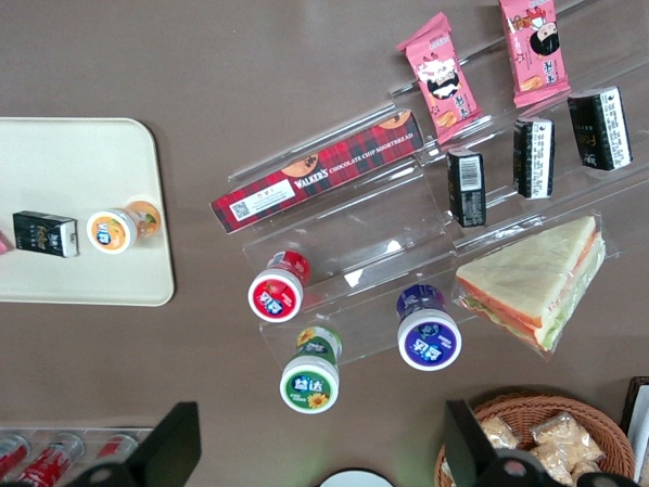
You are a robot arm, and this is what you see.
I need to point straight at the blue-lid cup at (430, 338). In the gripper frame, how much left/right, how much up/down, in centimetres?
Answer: Right: 7.7 centimetres and down: 4.2 centimetres.
